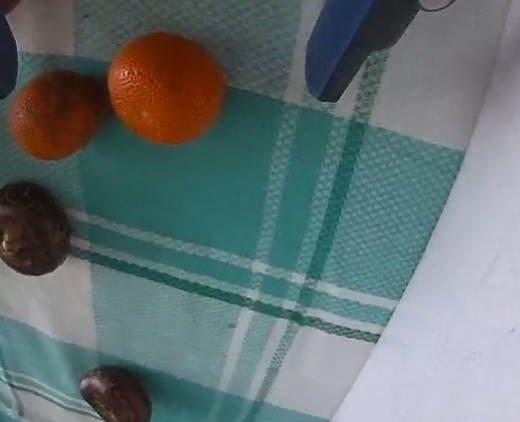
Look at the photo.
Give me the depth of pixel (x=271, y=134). Its depth is about 0.155 m.
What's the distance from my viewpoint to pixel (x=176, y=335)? Roughly 0.230 m.
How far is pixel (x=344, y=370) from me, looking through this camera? I'd estimate 0.222 m.
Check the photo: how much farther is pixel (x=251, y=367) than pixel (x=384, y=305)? About 0.042 m.
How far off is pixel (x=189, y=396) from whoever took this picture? The camera is 0.264 m from pixel (x=189, y=396).
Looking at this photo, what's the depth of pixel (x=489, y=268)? Roughly 0.109 m from the viewpoint.
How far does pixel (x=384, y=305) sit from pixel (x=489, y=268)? Roughly 0.086 m.
